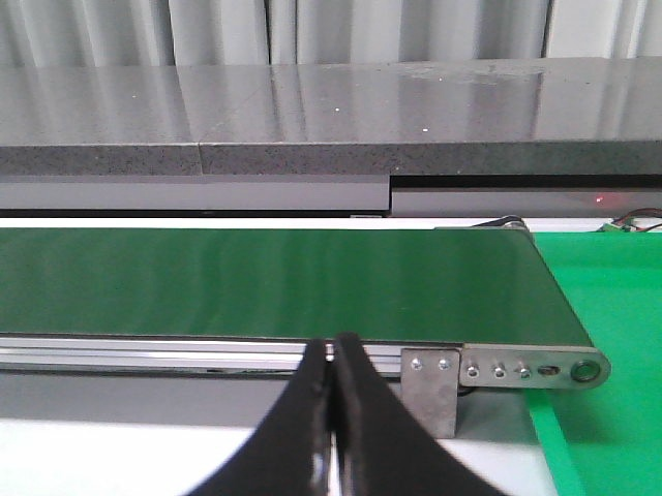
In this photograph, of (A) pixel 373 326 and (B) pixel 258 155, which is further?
(B) pixel 258 155

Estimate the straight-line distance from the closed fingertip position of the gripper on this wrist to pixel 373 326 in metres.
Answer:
0.198

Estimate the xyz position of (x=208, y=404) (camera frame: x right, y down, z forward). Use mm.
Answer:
(-83, 117, 354)

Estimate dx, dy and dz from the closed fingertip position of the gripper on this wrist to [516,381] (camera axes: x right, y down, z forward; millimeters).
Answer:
(104, 51, 175)

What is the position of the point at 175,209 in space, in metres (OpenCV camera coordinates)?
(-0.191, -0.034, 0.640)

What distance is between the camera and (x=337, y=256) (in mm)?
390

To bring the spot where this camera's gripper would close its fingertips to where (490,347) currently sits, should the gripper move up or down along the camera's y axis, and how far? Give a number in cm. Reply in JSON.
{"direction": "down", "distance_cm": 3.1}

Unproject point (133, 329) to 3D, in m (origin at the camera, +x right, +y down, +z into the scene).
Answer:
(-0.120, 0.058, 0.316)

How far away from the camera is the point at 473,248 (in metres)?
0.395

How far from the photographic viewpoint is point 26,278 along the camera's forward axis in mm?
376

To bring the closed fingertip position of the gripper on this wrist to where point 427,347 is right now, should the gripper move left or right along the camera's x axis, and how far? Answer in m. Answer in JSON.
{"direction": "right", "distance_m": 0.055}

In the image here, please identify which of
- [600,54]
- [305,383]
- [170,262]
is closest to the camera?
[305,383]

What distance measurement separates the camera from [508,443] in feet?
1.039

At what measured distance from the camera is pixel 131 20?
3.836 ft

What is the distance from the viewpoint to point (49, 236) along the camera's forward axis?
0.437 meters

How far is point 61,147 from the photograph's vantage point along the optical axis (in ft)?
1.976

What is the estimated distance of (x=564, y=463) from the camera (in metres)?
0.268

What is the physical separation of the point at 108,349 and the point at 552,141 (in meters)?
0.475

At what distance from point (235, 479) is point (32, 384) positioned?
38.3cm

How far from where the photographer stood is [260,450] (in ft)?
0.234

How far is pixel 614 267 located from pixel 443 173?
19.5cm

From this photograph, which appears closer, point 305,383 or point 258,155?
point 305,383

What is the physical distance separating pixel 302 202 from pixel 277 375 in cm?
30.5

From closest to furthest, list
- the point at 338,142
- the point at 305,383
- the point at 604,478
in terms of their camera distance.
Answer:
the point at 305,383 < the point at 604,478 < the point at 338,142

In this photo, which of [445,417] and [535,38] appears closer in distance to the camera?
[445,417]

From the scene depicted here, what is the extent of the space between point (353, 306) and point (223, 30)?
994 mm

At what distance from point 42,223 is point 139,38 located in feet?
2.310
